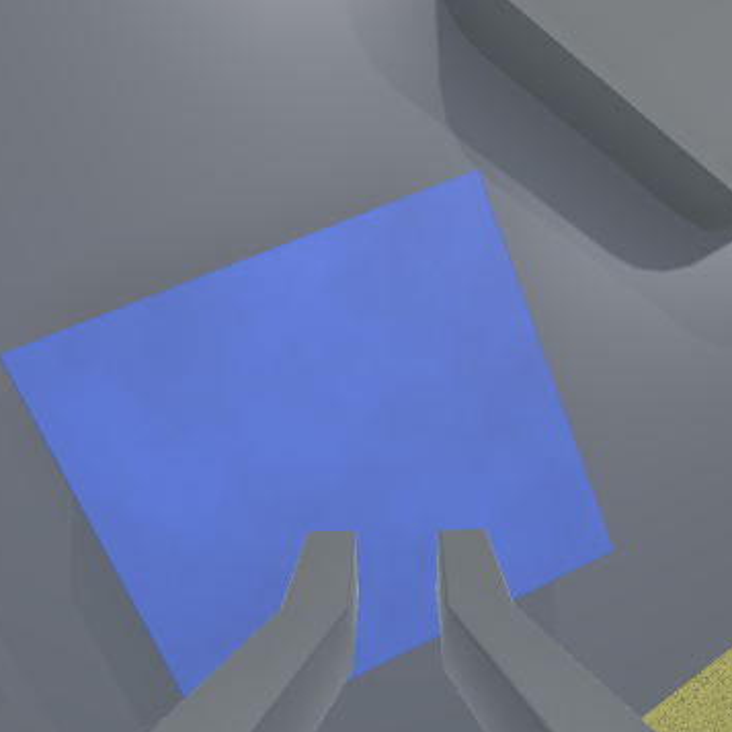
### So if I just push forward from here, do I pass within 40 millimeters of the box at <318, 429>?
yes

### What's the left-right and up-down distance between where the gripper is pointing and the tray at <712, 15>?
right: 144 millimeters, then up: 120 millimeters

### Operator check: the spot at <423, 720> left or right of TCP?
right

